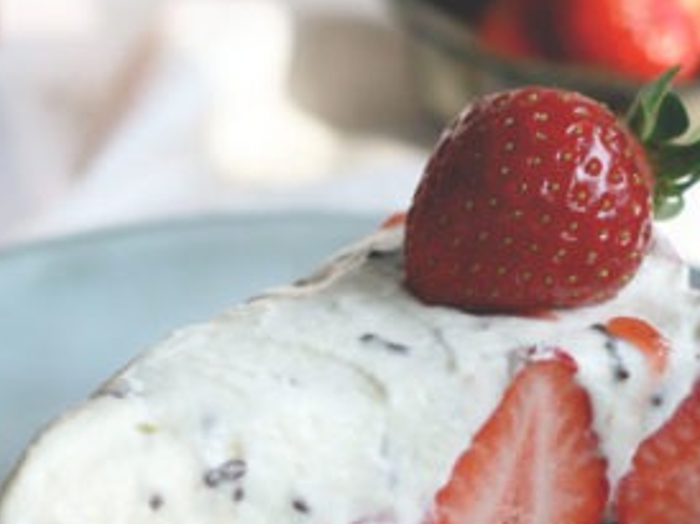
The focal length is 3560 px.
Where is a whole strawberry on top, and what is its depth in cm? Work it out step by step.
Pixel: (547, 198)
Opposite edges: (404, 267), (693, 131)
Size in pixels = √((693 − 404)² + (267 − 131)²) = 319 px
Real size ≈ 4.4 cm
Depth = focal length × real size / size in pixels = 3560 × 4.4 / 319 = 49.1 cm
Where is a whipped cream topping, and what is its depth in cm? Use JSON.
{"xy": [297, 443], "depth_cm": 48.5}
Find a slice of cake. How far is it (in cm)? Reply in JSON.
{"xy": [364, 499], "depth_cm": 48.9}
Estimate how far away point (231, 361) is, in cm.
49.1
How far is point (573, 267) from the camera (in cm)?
49.0
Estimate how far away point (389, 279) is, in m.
0.51
